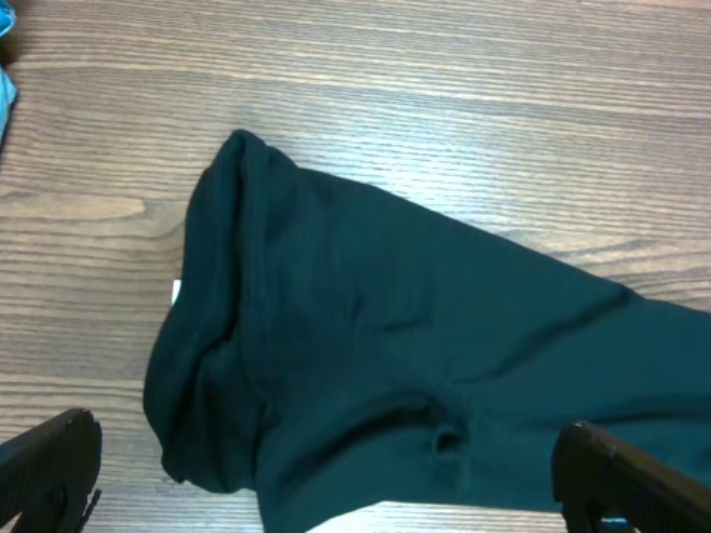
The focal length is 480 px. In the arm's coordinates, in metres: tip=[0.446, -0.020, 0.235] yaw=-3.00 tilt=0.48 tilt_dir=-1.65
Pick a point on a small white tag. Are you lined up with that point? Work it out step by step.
Small white tag: pixel (177, 290)
Going straight down, the gripper lands at: (290, 321)
Error right in the image ≈ -0.076 m
Error up in the image ≈ 0.019 m
Image right, in the arm's axes = (cos(yaw), sin(yaw)) = (cos(-3.00), sin(-3.00)) = (-0.990, -0.141)
Image up, in the arm's axes = (-sin(yaw), cos(yaw)) = (0.141, -0.990)
Move = error right · image right + error up · image up = -0.076 · (-0.990, -0.141) + 0.019 · (0.141, -0.990) = (0.078, -0.008) m
Target = tip + move = (0.446, -0.020) + (0.078, -0.008) = (0.524, -0.028) m
Length of the move = √(0.078² + (-0.008)²) = 0.078 m
Lined up (within 0.02 m)? 0.078 ≥ 0.02, so no
